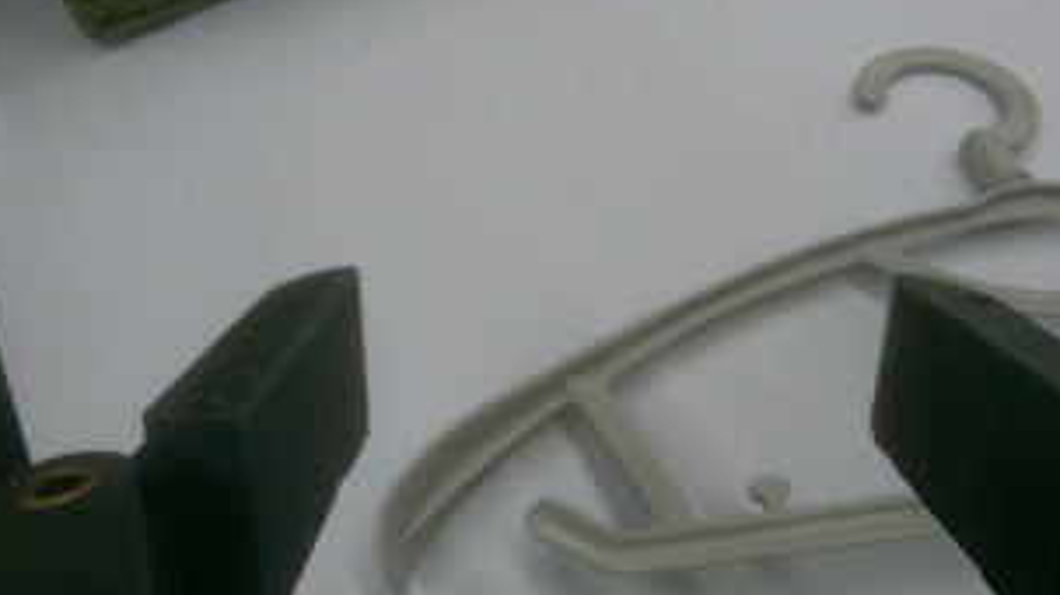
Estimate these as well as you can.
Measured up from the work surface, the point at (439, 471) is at 16 mm.
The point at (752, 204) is 0 mm above the work surface.
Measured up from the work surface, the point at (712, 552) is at 16 mm.
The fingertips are 110 mm off the work surface.
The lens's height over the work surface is 204 mm.
